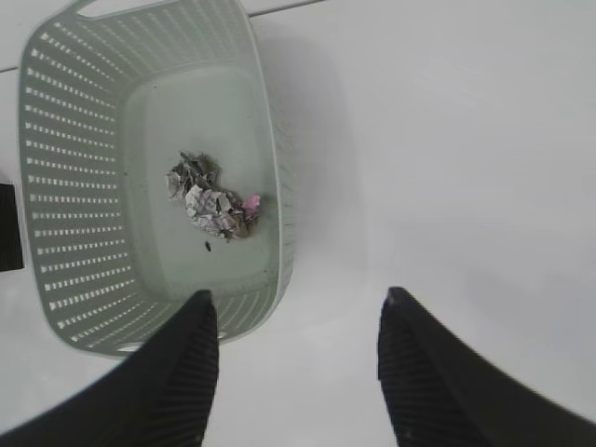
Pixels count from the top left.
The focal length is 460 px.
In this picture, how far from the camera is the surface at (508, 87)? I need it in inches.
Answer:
about 12.6 inches
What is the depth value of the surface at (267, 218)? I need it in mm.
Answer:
about 344 millimeters
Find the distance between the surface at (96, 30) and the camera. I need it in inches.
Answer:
about 11.9 inches
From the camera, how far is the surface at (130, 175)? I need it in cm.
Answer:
about 36.3 centimeters
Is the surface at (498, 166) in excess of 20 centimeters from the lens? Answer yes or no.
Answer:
yes
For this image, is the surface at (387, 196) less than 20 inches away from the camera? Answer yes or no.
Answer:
yes
